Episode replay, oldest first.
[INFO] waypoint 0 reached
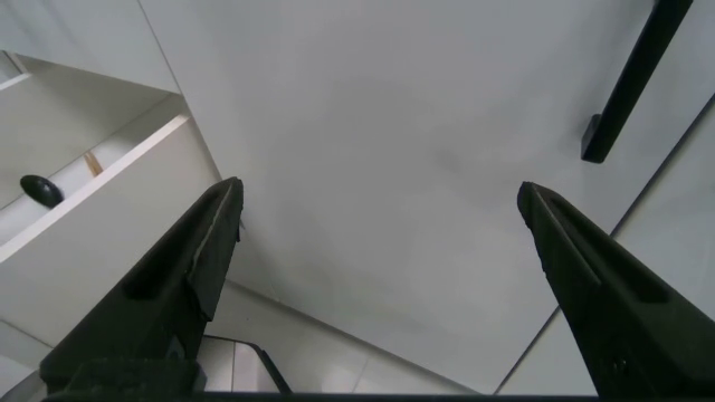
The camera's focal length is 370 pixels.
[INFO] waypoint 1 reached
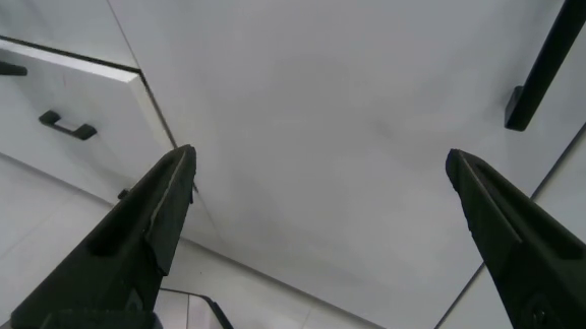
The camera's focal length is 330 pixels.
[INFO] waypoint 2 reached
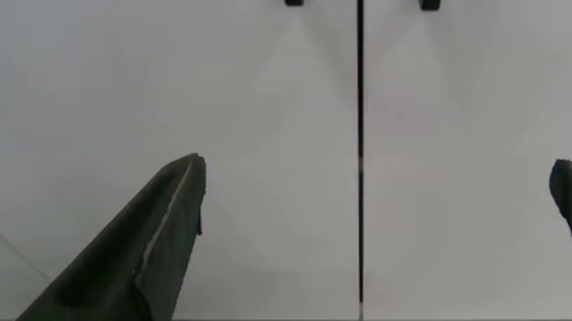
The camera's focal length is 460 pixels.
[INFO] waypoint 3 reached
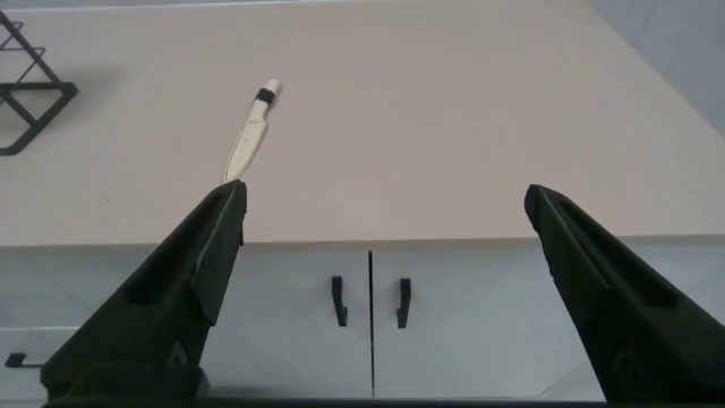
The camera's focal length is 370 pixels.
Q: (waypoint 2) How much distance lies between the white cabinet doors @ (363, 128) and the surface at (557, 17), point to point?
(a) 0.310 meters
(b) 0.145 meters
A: (b) 0.145 meters
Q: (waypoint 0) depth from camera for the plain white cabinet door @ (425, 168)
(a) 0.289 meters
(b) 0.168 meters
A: (a) 0.289 meters
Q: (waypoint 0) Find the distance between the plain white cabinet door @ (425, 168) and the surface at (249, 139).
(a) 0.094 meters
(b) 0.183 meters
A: (b) 0.183 meters
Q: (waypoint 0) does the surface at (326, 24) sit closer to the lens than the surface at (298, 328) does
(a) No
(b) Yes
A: (b) Yes
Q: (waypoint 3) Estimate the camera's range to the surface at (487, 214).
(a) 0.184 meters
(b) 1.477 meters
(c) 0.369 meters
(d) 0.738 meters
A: (c) 0.369 meters
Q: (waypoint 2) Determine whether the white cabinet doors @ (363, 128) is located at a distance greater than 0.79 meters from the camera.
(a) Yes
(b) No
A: (b) No
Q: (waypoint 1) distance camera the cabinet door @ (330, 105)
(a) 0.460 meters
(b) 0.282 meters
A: (b) 0.282 meters
